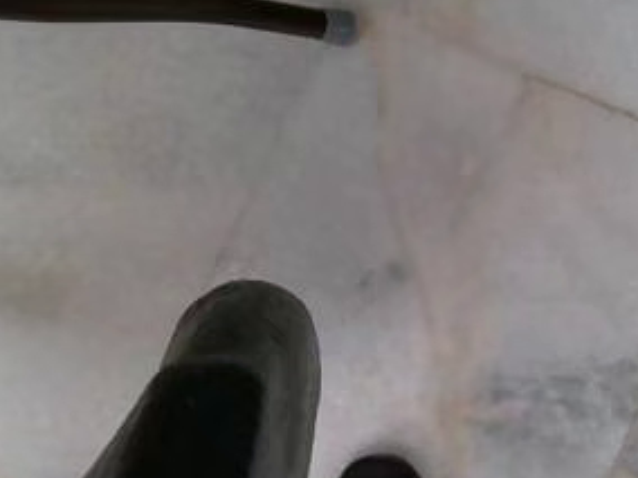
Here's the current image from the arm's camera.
Prompt: Does the spot at pixel (560, 247) or the spot at pixel (158, 391) sit farther from the camera?
Response: The spot at pixel (560, 247)

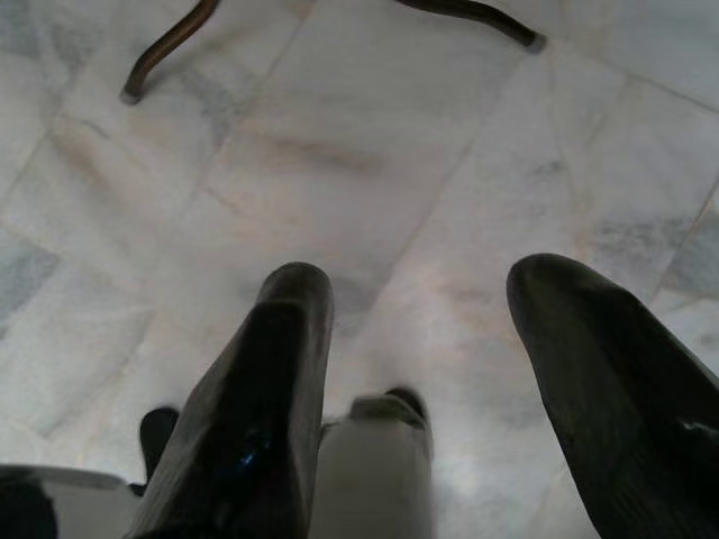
Prompt: Does the spot at pixel (484, 305) or the spot at pixel (575, 303) sit farther from the camera?
Response: The spot at pixel (484, 305)

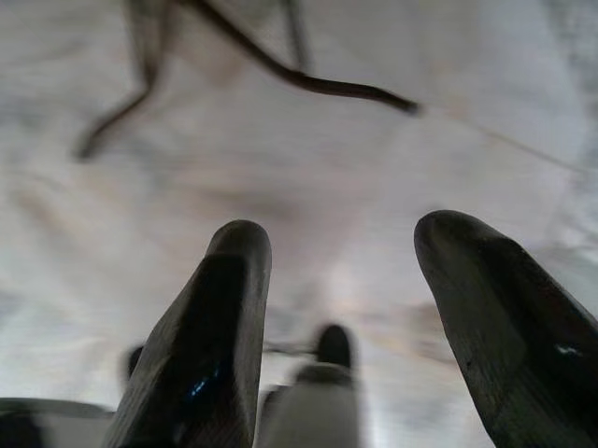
Prompt: Does the spot at pixel (562, 228) or the spot at pixel (490, 30) sit farther from the camera?
Response: The spot at pixel (490, 30)

